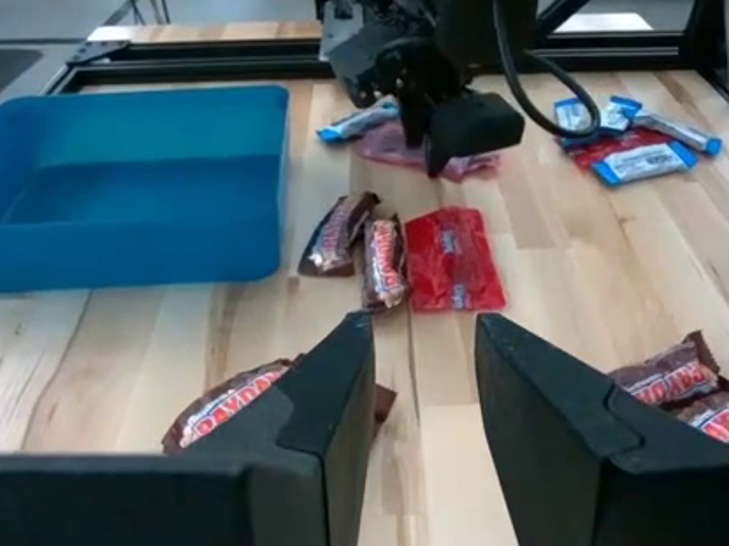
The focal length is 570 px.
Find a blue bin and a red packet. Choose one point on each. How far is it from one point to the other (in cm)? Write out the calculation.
Blue bin: pixel (106, 188), depth ≈ 50.7 cm
Red packet: pixel (452, 273), depth ≈ 41.0 cm
Offset across the image ≈ 30.3 cm
Depth offset = 50.7 - 41.0 = 9.7 cm
Total distance = sqrt(offset across the image^2 + depth offset^2) = sqrt(30.3^2 + 9.7^2) = 31.8 cm
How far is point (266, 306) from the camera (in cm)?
40.0
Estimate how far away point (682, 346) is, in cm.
34.2
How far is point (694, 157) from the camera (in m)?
0.52
